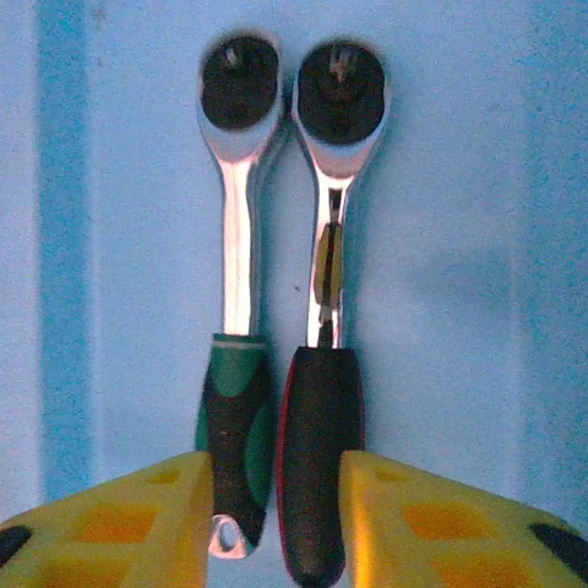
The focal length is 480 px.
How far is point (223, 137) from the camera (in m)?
0.136
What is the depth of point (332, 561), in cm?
12.7
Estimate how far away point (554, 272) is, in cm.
12.4
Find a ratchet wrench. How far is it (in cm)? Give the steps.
Position in the image: (240, 109)
Edge pixels: (239, 558), (241, 32)
Size in the image = √((241 − 239)² + (558 − 32)²) = 526 px
Actual size ≈ 15.0 cm
Depth = focal length × actual size ÷ size in the image = 480 × 15.0 ÷ 526 = 13.7 cm
